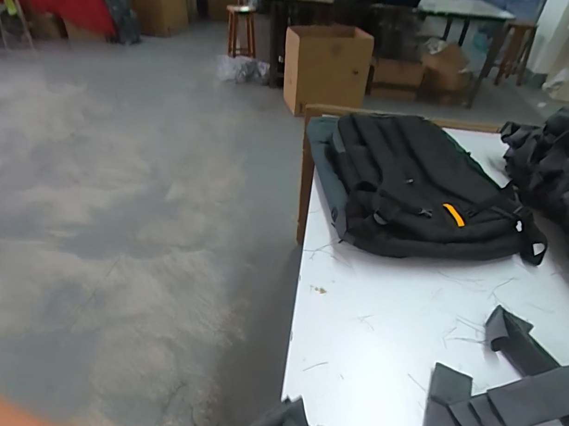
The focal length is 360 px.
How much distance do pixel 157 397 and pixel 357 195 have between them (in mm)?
1047

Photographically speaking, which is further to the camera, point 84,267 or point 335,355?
point 84,267

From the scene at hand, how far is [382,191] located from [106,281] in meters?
1.457

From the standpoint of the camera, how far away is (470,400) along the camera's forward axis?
0.436 m

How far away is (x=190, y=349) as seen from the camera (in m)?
1.386

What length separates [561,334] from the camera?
54.5 cm

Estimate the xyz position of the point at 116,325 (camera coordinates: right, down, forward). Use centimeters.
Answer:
(-68.6, 46.0, 146.5)

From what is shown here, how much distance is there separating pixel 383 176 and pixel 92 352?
4.492 feet

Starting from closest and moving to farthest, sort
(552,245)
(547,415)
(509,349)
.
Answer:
(547,415) < (509,349) < (552,245)

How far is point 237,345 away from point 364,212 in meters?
0.996

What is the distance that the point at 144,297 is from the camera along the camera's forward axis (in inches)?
61.53

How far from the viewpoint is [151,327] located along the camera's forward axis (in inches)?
55.71

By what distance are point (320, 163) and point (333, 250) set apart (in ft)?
0.871

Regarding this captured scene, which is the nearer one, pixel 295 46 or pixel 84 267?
pixel 84 267

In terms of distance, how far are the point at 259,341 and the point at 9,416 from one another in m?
1.177

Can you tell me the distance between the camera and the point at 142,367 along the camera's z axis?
133.3cm

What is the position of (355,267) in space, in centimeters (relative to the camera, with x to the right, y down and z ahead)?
(12.5, 9.6, 63.2)

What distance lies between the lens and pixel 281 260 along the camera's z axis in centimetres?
182.9

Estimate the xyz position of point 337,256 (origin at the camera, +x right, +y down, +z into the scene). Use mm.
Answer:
(96, 79, 648)

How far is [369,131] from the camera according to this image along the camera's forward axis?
2.865ft

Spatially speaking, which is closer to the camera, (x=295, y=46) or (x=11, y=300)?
(x=11, y=300)

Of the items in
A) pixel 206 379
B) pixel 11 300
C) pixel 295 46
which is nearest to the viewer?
pixel 206 379

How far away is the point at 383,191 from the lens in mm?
648
